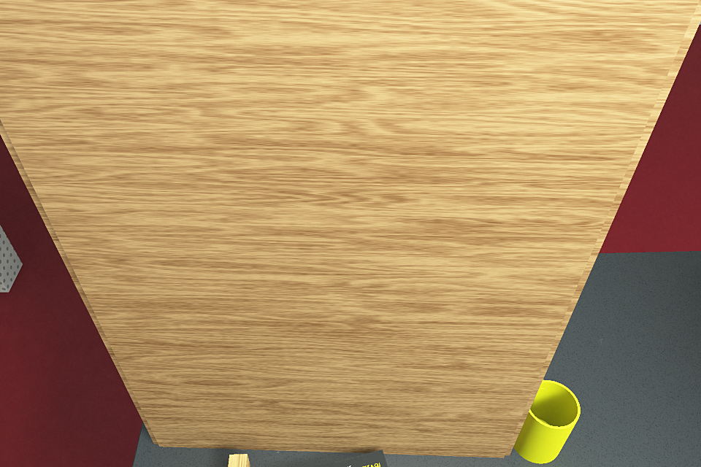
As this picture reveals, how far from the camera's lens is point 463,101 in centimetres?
41.0

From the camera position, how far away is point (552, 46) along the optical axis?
1.244 ft

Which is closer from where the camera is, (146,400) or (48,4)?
(48,4)

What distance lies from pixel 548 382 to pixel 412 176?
17.66 inches

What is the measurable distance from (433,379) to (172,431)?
0.362m

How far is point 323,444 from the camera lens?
784mm

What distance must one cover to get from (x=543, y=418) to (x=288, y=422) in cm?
36.6

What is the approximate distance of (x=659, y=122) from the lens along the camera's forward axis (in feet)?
8.201

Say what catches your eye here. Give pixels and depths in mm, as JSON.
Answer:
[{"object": "mug", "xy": [552, 412], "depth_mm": 807}]

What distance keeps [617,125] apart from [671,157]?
7.227ft

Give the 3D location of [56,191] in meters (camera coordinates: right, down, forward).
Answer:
(-0.244, -0.035, 0.481)

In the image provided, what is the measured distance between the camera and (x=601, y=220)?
1.589ft

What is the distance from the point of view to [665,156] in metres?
2.322

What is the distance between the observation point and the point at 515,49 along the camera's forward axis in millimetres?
382

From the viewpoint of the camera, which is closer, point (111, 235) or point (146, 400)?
point (111, 235)

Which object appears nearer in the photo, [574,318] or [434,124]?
[434,124]

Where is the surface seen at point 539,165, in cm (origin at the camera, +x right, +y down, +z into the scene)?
(14.6, -5.3, 44.7)

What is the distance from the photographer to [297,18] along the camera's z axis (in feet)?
1.219
